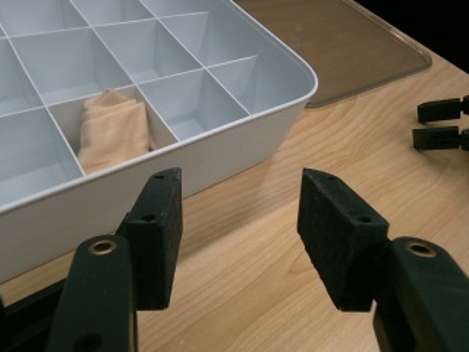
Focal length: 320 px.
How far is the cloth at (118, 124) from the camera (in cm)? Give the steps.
True size ≈ 4.5 cm
Endpoints: (81, 137), (146, 115)
Size in pixels = sqrt((146 - 81)^2 + (137 - 115)^2) = 69 px
Distance = focal length * true size / size in pixels = 320 * 4.5 / 69 = 20.9 cm
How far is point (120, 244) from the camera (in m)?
0.068
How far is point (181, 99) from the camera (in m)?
0.264
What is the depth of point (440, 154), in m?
0.347
